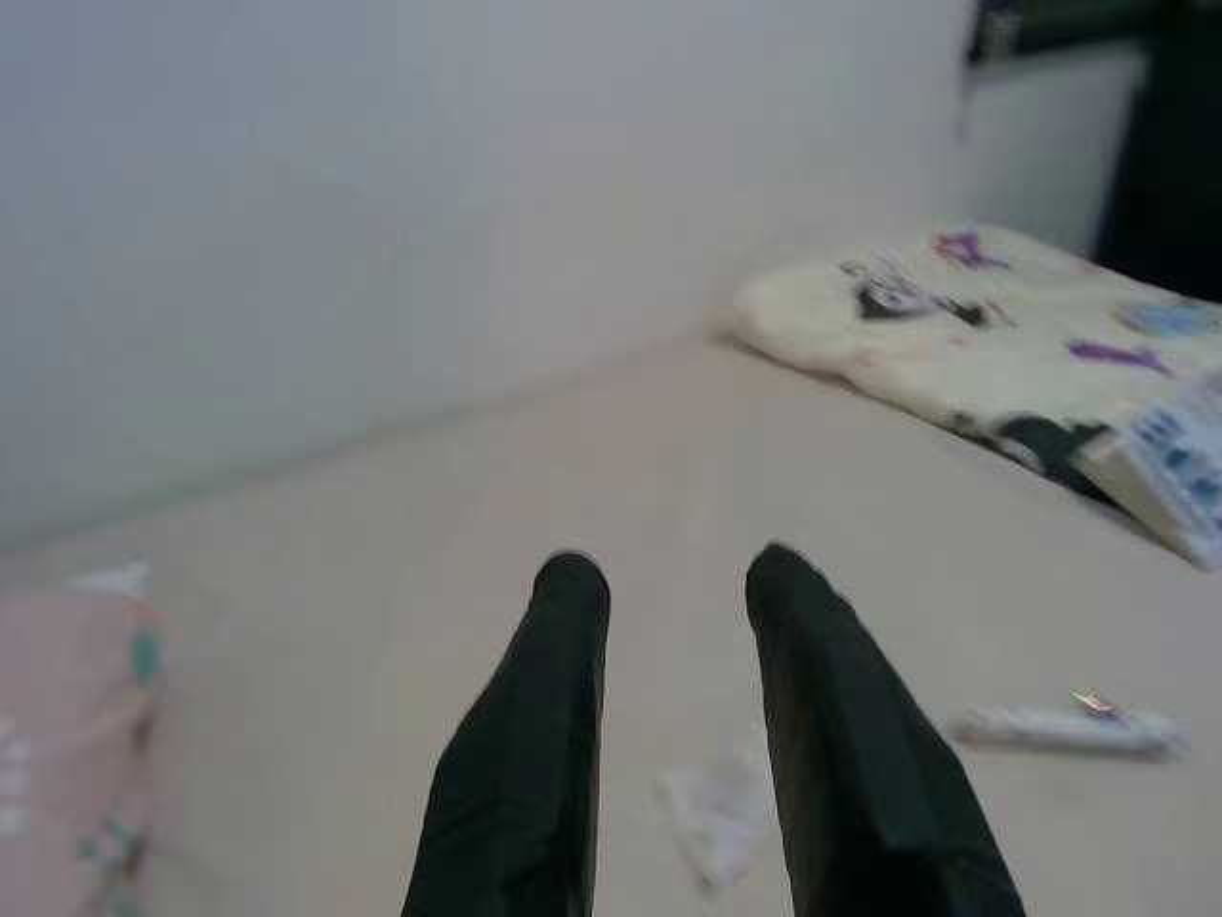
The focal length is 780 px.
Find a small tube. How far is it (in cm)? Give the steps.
Position in the image: (1062, 723)
Edge pixels: (949, 727), (1180, 736)
Size in pixels = √((1180 - 949)² + (736 - 727)²) = 231 px
True size ≈ 15.3 cm
Distance = focal length × true size / size in pixels = 780 × 15.3 / 231 = 51.7 cm
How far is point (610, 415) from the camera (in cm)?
95.0
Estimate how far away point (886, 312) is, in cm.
107.6
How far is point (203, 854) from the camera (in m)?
0.505
